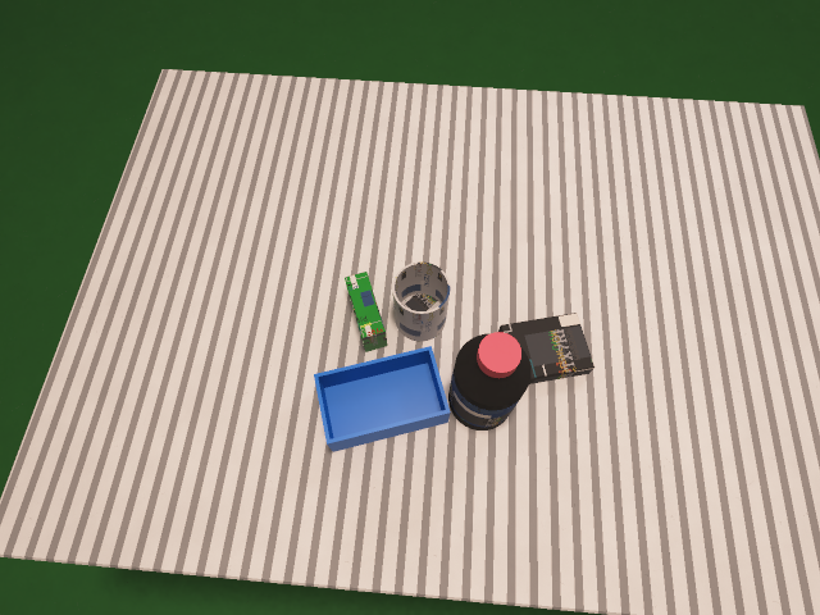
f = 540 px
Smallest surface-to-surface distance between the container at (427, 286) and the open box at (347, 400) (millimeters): 19mm
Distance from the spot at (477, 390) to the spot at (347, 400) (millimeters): 141mm
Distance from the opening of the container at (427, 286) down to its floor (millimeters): 60mm
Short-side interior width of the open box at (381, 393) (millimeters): 54mm
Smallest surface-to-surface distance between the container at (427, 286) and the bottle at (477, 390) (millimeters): 43mm
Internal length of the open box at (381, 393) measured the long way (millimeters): 97mm
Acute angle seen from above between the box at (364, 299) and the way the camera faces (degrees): 16 degrees
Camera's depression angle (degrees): 66 degrees
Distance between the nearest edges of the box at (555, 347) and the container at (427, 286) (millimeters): 50mm
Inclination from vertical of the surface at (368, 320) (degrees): 90 degrees
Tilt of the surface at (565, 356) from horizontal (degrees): 0 degrees
